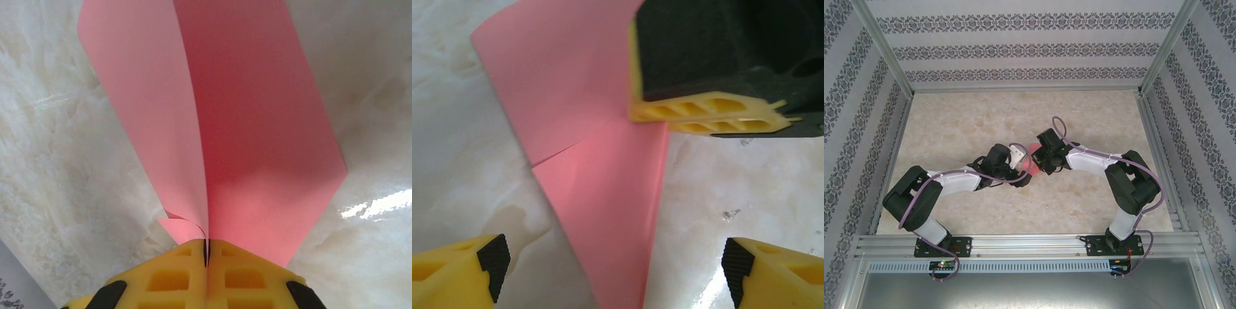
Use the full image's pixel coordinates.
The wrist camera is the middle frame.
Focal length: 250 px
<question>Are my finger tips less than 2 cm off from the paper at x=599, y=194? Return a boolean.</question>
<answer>false</answer>
